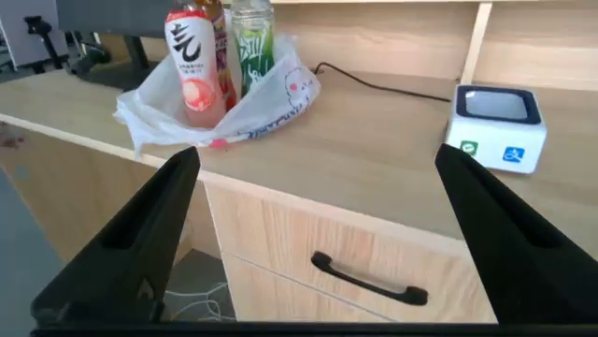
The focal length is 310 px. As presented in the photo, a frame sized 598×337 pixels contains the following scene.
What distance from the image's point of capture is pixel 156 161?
43.6 cm

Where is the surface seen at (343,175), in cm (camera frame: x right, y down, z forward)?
(5.4, 0.6, 38.4)

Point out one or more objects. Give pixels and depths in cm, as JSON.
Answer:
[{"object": "bag", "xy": [271, 98], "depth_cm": 47.6}, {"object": "pink bottle", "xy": [192, 70], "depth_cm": 44.0}]

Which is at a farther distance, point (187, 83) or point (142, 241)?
point (187, 83)

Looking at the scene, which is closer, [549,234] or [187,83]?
[549,234]

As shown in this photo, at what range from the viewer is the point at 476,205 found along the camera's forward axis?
9.9 centimetres

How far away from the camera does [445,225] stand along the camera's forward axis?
1.014 ft

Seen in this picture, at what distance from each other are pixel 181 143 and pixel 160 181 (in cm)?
37.8

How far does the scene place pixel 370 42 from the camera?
701mm

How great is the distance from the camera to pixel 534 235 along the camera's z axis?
0.081m

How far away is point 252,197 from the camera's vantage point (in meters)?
0.386

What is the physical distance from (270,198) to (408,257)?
0.551 feet

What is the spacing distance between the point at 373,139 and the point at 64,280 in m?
0.421

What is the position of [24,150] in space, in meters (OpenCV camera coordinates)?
(-0.762, -0.058, 0.840)

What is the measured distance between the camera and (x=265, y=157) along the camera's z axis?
0.423 metres

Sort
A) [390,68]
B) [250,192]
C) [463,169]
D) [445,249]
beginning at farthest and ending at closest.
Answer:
[390,68]
[250,192]
[445,249]
[463,169]

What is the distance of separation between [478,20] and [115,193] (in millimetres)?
1206

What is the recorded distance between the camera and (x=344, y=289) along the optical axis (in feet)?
1.323
